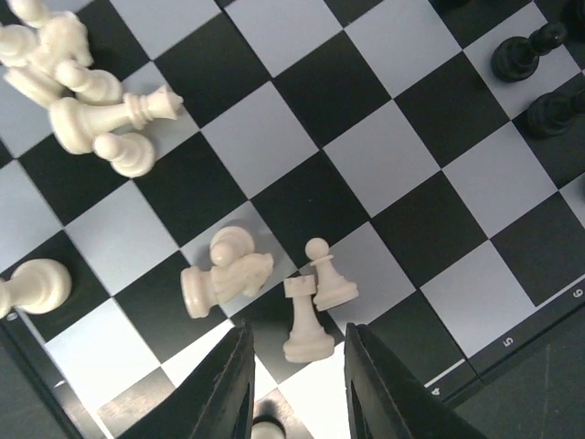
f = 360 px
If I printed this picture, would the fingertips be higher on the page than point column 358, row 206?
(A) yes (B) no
(B)

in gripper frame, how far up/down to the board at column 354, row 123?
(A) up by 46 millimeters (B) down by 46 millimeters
(A)

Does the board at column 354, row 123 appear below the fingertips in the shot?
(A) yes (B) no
(B)

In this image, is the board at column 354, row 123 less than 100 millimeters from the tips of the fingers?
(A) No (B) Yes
(B)

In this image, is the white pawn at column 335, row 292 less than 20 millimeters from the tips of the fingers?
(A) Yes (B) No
(B)

